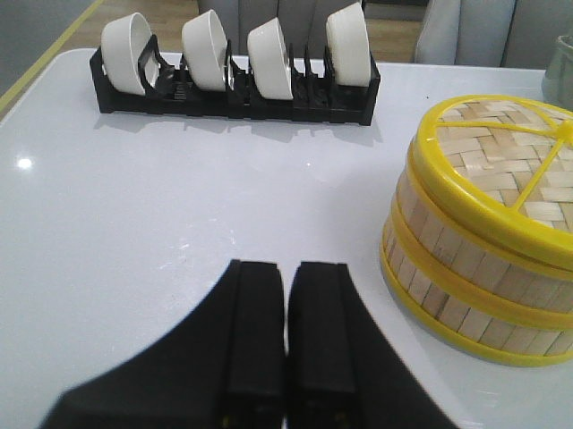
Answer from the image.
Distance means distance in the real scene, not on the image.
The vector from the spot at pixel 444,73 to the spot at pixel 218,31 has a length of 16.9 in.
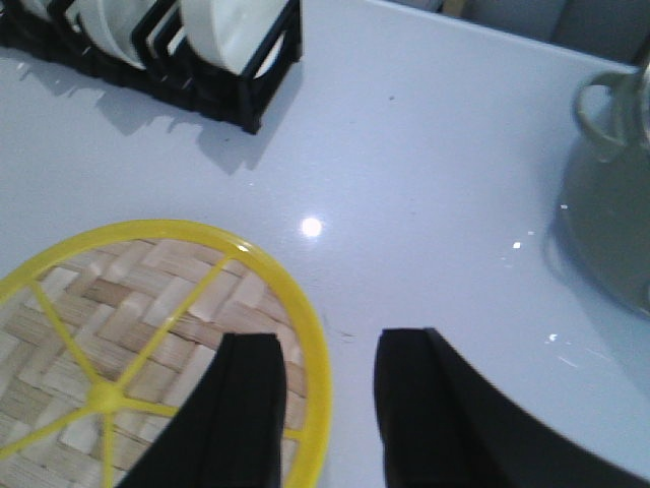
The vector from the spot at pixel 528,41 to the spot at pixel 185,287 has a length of 19.1 in.
